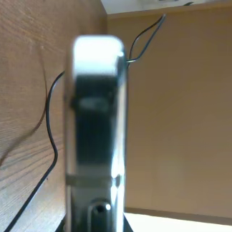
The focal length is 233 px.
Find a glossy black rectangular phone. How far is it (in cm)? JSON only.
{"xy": [95, 129], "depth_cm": 5.6}
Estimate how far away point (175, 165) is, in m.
0.945
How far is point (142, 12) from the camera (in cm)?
91.1
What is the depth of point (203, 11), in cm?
86.5
